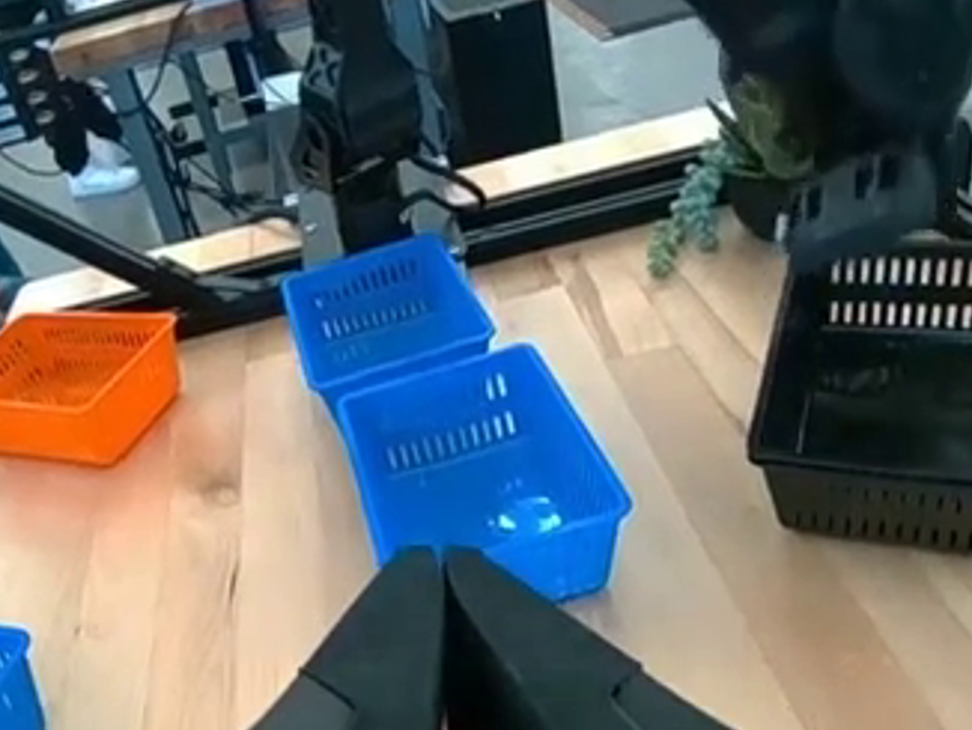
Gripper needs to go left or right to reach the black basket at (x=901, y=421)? Right.
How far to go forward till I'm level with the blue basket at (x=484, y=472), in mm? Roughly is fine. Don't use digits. Four hundred ten millimetres.
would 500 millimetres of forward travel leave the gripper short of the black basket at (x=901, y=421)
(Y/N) N.
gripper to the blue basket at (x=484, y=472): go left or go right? Right.
